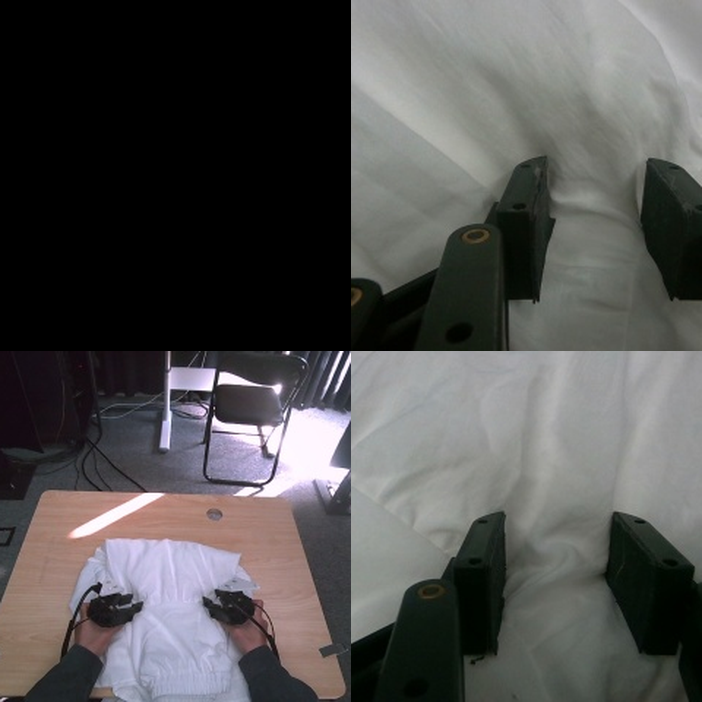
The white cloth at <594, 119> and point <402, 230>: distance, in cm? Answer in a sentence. The vector from the white cloth at <594, 119> to point <402, 230> has a length of 7.6 centimeters.
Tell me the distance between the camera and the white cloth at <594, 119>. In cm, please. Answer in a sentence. From the viewpoint of this photo, the white cloth at <594, 119> is 11.9 centimeters away.
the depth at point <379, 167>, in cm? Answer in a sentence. The estimated depth of point <379, 167> from the camera is 10.2 centimeters.
